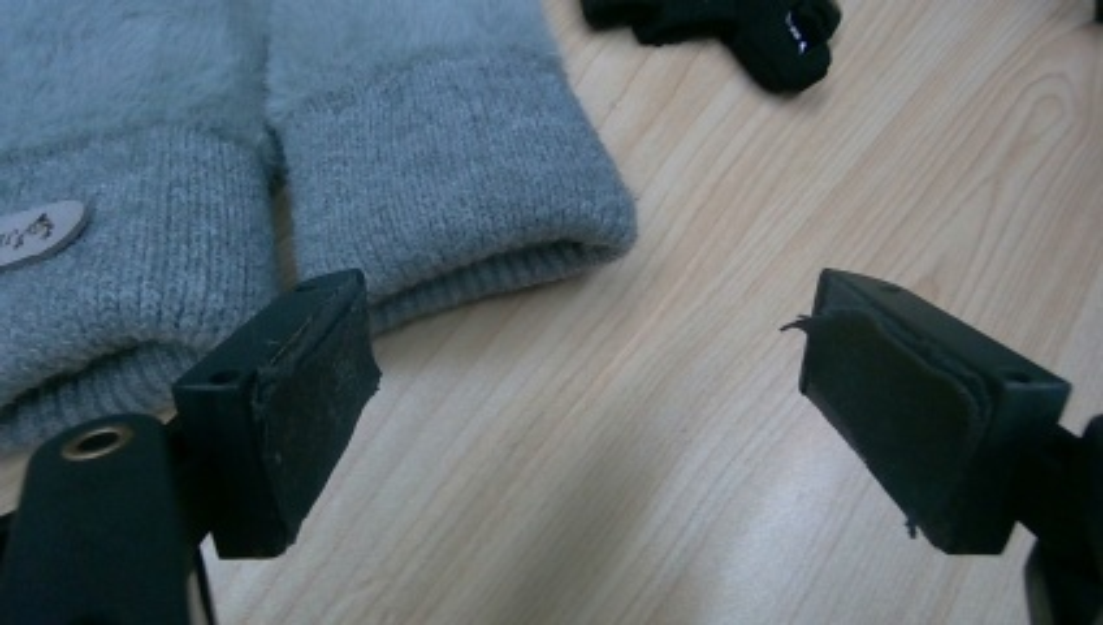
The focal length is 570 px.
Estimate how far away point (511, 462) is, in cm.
13.9
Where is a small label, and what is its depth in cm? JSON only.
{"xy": [37, 233], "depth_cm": 13.1}
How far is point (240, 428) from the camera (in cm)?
6.7
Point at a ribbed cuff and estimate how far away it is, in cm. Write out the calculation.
Position in the image: (448, 196)
Endpoints: (292, 227), (594, 138)
Size in the image = sqrt((594 - 292)^2 + (227 - 138)^2) = 315 px
Physical size: about 8.5 cm
Depth = focal length * physical size / size in the image = 570 * 8.5 / 315 = 15.4 cm
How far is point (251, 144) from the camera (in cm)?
16.0
